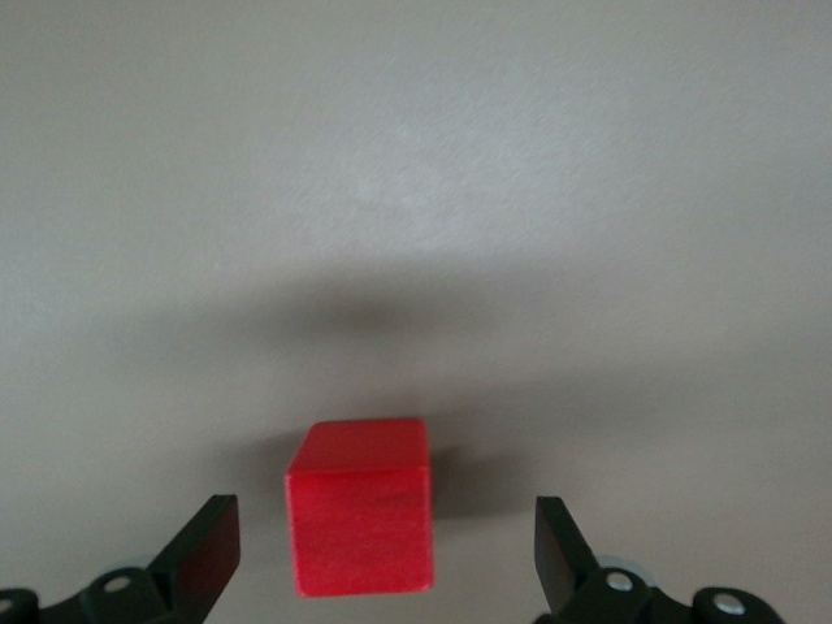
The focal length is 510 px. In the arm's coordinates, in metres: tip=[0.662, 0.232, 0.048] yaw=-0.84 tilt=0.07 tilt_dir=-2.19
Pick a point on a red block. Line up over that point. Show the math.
Red block: at (360, 507)
Spot straight below the gripper: (390, 488)
Gap right in the image ≈ -0.011 m
Gap up in the image ≈ -0.008 m
Image right, in the arm's axes = (cos(yaw), sin(yaw)) = (cos(-0.84), sin(-0.84)) = (0.667, -0.745)
Image up, in the arm's axes = (-sin(yaw), cos(yaw)) = (0.745, 0.667)
Move = gap right × image right + gap up × image up = -0.011 × (0.667, -0.745) + (-0.008) × (0.745, 0.667) = (-0.013, 0.003) m
Goal = tip + move = (0.662, 0.232) + (-0.013, 0.003) = (0.649, 0.235) m
Distance to move = √((-0.013)² + 0.003²) = 0.013 m
Already lined up (within 0.02 m)? 0.013 < 0.02, so yes
